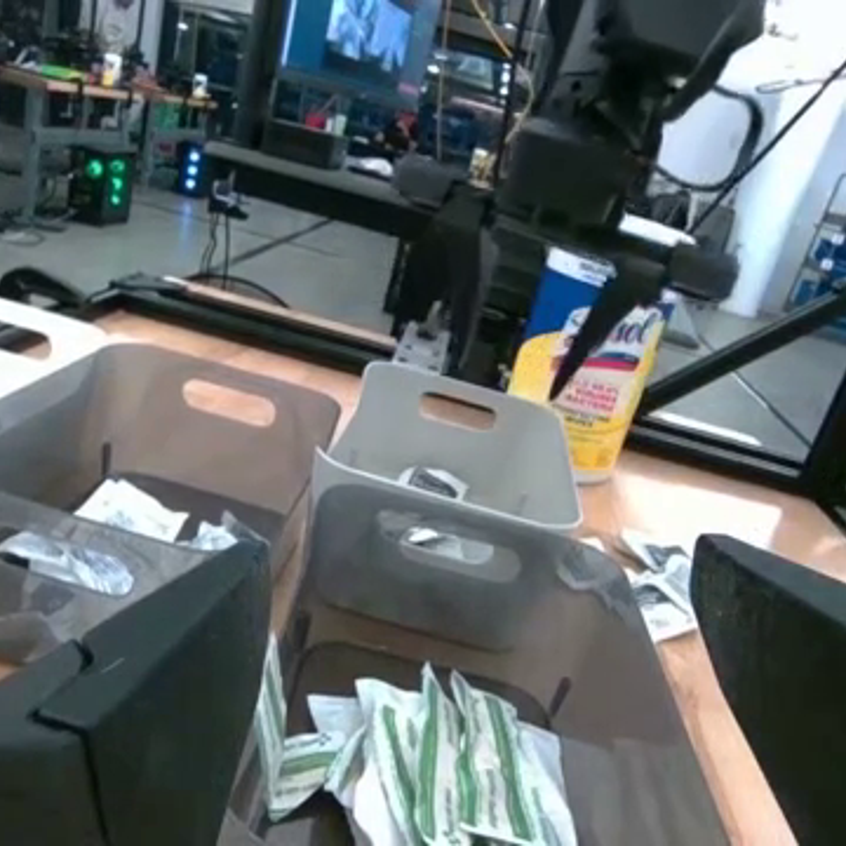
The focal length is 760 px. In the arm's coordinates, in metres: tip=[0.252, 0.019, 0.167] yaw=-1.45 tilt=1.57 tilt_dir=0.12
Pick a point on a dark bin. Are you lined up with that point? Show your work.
Dark bin: at (447, 703)
Spot straight below the gripper: below the image
Gap right in the image: about 0.049 m
Gap up in the image: about 0.181 m
Image right, in the arm's axes = (cos(yaw), sin(yaw)) = (cos(-1.45), sin(-1.45)) = (0.121, -0.993)
Image up, in the arm's axes = (-sin(yaw), cos(yaw)) = (0.993, 0.121)
Move = gap right * image right + gap up * image up = 0.049 * (0.121, -0.993) + 0.181 * (0.993, 0.121) = (0.186, -0.027) m
New position = tip + move = (0.252, 0.019) + (0.186, -0.027) = (0.438, -0.008) m
Distance to move = sqrt(0.186^2 + (-0.027)^2) = 0.188 m
Lined up (within 0.02 m)? 0.188 >= 0.02, so no
